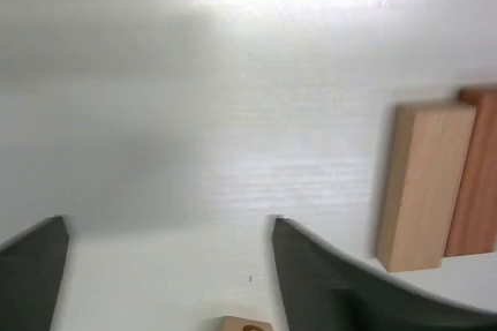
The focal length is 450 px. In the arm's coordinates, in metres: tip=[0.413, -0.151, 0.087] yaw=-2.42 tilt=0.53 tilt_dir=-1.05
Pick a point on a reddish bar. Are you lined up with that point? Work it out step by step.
Reddish bar: at (495, 170)
Where the gripper would land: (155, 158)
Gap right in the picture: about 0.164 m
Gap up in the picture: about -0.007 m
Picture right, in the arm's axes = (cos(yaw), sin(yaw)) = (cos(-2.42), sin(-2.42)) = (-0.751, -0.661)
Picture up, in the arm's axes = (-sin(yaw), cos(yaw)) = (0.661, -0.751)
Move = gap right * picture right + gap up * picture up = 0.164 * (-0.751, -0.661) + (-0.007) * (0.661, -0.751) = (-0.128, -0.103) m
Goal = tip + move = (0.413, -0.151) + (-0.128, -0.103) = (0.285, -0.254) m
Distance to move = sqrt((-0.128)^2 + (-0.103)^2) = 0.164 m
Lined up (within 0.02 m)? 0.164 >= 0.02, so no
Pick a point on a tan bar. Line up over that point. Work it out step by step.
Tan bar: at (423, 183)
Where the gripper would land: (155, 158)
Gap right in the picture: about 0.128 m
Gap up in the picture: about -0.013 m
Picture right, in the arm's axes = (cos(yaw), sin(yaw)) = (cos(-2.42), sin(-2.42)) = (-0.751, -0.661)
Picture up, in the arm's axes = (-sin(yaw), cos(yaw)) = (0.661, -0.751)
Move = gap right * picture right + gap up * picture up = 0.128 * (-0.751, -0.661) + (-0.013) * (0.661, -0.751) = (-0.105, -0.075) m
Goal = tip + move = (0.413, -0.151) + (-0.105, -0.075) = (0.308, -0.226) m
Distance to move = sqrt((-0.105)^2 + (-0.075)^2) = 0.129 m
Already lined up (within 0.02 m)? 0.129 >= 0.02, so no
